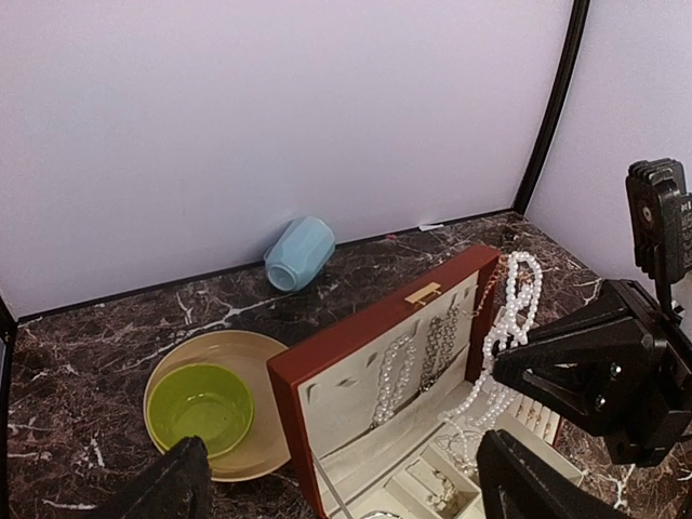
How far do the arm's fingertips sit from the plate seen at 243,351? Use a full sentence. The separation between the fingertips and the plate seen at 243,351 measures 38.4 cm.
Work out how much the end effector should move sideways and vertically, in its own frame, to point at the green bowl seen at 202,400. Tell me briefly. Go 15.5 cm to the left and 21.1 cm down.
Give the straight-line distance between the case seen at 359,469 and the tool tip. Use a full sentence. The Euclidean distance from the gripper fingertips to the case is 24.6 cm.
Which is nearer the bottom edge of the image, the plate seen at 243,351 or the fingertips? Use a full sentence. The fingertips are closer to the bottom edge than the plate seen at 243,351.
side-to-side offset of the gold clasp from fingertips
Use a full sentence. Compared with the fingertips, the gold clasp sits off to the side by 6.3 cm to the right.
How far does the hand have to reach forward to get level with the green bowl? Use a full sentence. The green bowl lies ahead of the gripper tips, along the gripper axis, by 22.0 cm.
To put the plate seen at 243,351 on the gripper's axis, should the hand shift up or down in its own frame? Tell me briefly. Shift down.
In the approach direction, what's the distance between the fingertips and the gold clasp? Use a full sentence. The approach depth from the fingertips to the gold clasp is about 16.2 cm.
